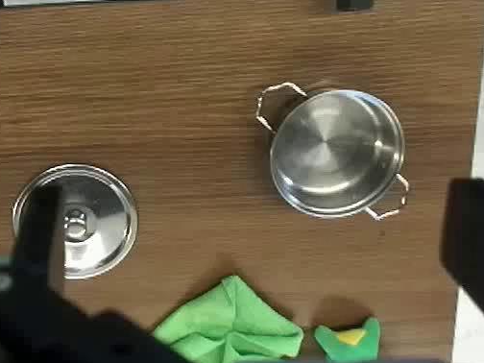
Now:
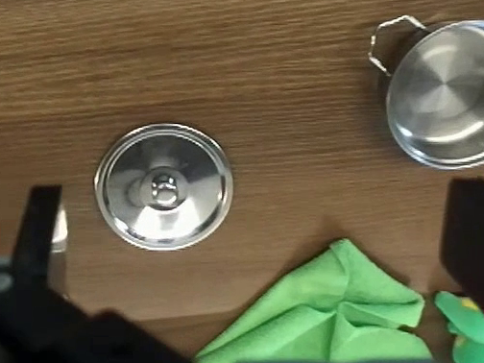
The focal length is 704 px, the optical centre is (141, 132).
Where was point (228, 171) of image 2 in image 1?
[133, 209]
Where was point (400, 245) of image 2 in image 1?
[285, 283]
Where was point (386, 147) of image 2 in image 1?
[272, 195]
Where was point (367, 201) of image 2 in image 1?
[257, 241]
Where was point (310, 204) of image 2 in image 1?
[207, 242]
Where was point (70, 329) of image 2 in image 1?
on the gripper
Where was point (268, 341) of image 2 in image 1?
out of view
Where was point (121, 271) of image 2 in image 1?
hidden
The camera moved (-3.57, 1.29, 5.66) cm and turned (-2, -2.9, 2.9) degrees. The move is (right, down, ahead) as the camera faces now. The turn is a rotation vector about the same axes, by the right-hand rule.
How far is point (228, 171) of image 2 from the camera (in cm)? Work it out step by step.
Same point in image 1: (133, 209)
Lens distortion: small
With the camera's turn undone = (133, 209) rotated by (2, 2.9, -2.9) degrees = (172, 184)
Parallax in x = 172 - 228 = -56 px
Pixels from centre = 172 - 141 = 31 px
Depth = (focal length × move right - pixels from centre × move ahead) / parallax = (704 × (-3.57) - 31 × 5.66) / (-56) = (-2513.28 - 175.46) / (-56) = -2688.74 / (-56) = 48.0 cm
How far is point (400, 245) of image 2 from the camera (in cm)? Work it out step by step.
Same point in image 1: (285, 283)
Lens distortion: small
With the camera's turn undone = (285, 283) rotated by (2, 2.9, -2.9) degrees = (328, 251)
Parallax in x = 328 - 400 = -72 px
Pixels from centre = 328 - 141 = 187 px
Depth = (focal length × move right - pixels from centre × move ahead) / parallax = (704 × (-3.57) - 187 × 5.66) / (-72) = (-2513.28 - 1058.42) / (-72) = -3571.7 / (-72) = 49.6 cm
